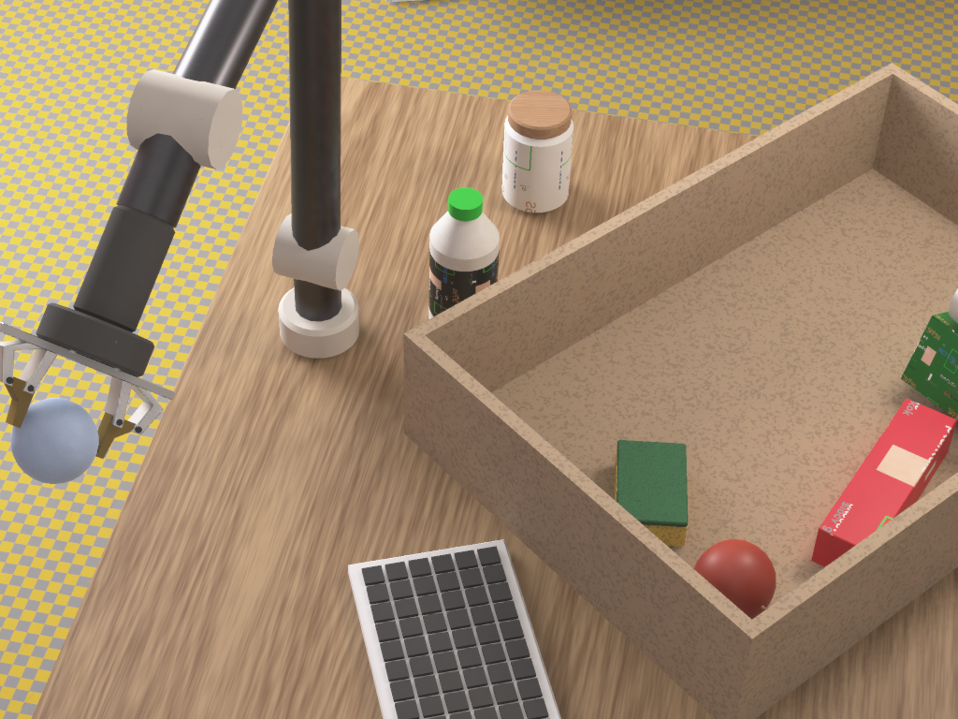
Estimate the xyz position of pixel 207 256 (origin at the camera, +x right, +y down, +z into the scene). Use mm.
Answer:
(-389, -148, 2840)

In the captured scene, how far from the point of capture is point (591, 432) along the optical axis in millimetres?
1714

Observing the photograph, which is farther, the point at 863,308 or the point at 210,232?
the point at 210,232

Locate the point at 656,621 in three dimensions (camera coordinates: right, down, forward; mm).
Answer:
(135, 200, 1513)

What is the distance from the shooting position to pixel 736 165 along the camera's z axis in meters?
1.802

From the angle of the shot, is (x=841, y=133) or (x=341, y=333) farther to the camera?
(x=841, y=133)

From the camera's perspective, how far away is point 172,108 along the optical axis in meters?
1.299

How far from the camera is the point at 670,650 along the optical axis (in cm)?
151.6

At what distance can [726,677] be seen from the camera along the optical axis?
1468 mm

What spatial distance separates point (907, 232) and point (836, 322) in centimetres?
15.3

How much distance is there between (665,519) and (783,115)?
1.616 metres

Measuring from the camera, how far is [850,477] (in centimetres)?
168.5

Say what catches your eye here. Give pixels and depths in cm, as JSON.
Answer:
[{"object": "sponge", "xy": [654, 487], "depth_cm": 163.0}, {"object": "jar", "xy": [537, 152], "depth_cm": 186.2}]

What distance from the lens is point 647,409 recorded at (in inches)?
68.33

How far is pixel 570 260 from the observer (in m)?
1.708

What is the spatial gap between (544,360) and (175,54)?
1584mm

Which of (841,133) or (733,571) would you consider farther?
(841,133)

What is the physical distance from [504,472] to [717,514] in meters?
0.190
